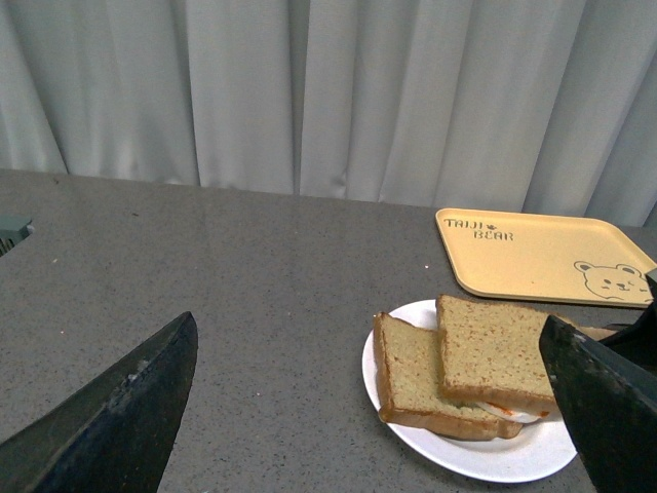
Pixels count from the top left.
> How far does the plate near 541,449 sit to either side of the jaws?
Right by 166 millimetres.
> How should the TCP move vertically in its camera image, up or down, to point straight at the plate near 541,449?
Down.
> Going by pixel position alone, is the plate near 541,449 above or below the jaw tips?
Below.
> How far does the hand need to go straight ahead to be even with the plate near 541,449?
130 millimetres.
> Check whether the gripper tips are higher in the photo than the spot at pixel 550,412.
Yes.
